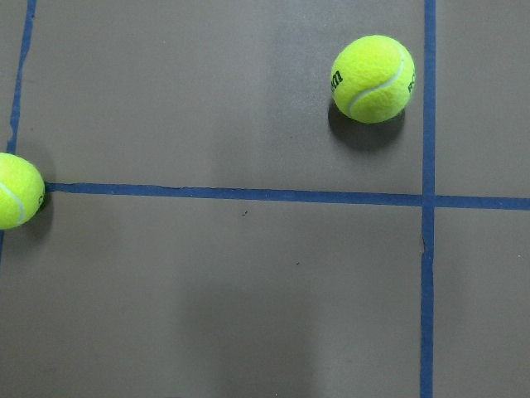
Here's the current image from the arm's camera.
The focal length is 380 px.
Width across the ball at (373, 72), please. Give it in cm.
6.3 cm
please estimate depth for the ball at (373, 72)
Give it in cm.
28.4 cm
